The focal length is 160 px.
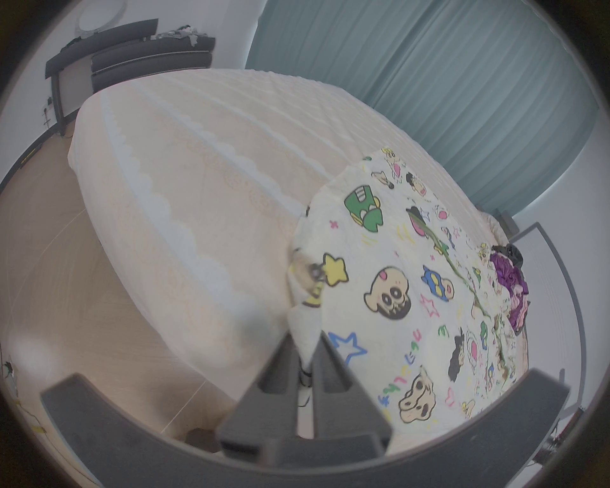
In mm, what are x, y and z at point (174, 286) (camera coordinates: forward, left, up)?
(75, 71, -23)

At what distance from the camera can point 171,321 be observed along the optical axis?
7.1 centimetres

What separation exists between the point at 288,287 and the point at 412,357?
11.0 centimetres

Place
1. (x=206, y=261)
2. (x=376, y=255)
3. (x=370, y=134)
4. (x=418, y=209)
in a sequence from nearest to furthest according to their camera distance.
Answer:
(x=206, y=261) < (x=376, y=255) < (x=418, y=209) < (x=370, y=134)

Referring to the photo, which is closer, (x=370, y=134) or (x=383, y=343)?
(x=383, y=343)

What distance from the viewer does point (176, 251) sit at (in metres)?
0.079

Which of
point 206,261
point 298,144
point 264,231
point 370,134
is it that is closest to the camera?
point 206,261

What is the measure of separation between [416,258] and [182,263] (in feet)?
0.651

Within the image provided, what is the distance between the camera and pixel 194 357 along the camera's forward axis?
0.071 m

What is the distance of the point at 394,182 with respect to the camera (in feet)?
0.784

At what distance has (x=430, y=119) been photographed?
0.929 m

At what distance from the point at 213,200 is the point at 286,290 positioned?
0.076 metres

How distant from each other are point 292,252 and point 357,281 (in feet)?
0.162

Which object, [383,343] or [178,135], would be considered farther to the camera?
[178,135]

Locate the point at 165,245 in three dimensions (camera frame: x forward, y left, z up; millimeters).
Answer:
(78, 80, -1)

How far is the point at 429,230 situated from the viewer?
190 millimetres

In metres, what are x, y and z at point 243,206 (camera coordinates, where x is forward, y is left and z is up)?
(0.108, 0.042, 0.025)

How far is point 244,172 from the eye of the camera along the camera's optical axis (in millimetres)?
124

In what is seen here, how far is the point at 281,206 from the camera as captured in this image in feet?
0.398

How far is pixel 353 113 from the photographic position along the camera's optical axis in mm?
462

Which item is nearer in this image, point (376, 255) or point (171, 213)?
point (171, 213)

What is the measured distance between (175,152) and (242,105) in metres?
0.166

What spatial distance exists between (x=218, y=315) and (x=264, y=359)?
33 mm
